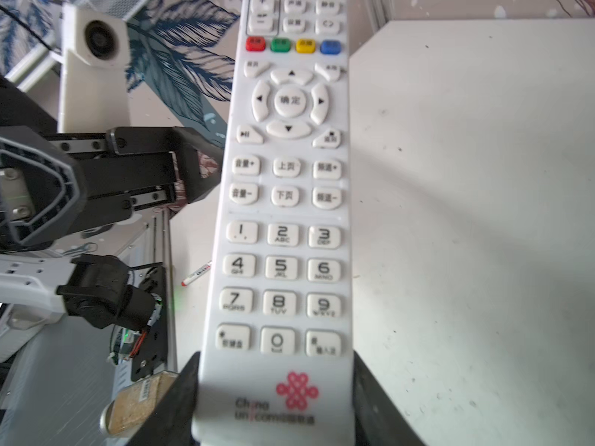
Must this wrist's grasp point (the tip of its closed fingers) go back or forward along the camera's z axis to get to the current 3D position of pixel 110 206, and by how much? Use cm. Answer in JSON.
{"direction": "forward", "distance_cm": 8.5}

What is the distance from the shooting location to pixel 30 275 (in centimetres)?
30.8

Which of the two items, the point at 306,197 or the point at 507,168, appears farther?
the point at 507,168

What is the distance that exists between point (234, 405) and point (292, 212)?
5.7 cm

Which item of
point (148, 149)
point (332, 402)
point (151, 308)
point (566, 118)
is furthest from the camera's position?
point (151, 308)

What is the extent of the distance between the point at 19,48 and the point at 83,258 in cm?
39.5

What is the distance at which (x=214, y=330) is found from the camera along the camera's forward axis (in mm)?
77

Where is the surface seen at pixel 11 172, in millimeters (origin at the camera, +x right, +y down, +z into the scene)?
(-163, -27, 127)

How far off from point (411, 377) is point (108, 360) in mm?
508

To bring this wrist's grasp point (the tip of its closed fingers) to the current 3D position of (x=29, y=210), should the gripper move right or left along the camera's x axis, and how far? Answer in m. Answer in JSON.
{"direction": "left", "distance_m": 0.150}

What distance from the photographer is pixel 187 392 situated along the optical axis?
7.0cm

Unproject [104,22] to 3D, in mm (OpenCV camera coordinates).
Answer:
(-134, -130, 159)

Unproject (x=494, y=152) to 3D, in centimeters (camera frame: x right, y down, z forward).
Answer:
(22.5, -7.7, 30.9)

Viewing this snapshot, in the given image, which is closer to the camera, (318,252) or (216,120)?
(318,252)

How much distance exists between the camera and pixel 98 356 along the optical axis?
460 mm

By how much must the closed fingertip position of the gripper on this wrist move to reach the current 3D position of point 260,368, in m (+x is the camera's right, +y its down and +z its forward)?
(-0.002, -0.009, -0.020)

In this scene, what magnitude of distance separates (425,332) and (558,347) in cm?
8.6

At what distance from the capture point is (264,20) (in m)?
0.107

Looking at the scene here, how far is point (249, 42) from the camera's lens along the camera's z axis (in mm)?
101

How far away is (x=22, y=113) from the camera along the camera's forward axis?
0.186 m

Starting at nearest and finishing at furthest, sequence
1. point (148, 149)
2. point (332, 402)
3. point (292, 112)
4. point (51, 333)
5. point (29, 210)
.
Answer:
point (332, 402) → point (292, 112) → point (29, 210) → point (148, 149) → point (51, 333)

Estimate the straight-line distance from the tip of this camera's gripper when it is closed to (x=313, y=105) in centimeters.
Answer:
9.3

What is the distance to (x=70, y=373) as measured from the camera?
0.474 m

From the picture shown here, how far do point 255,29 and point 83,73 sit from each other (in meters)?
0.148

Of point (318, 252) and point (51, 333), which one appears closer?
point (318, 252)

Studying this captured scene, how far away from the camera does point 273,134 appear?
0.094 metres

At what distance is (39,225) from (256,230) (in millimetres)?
144
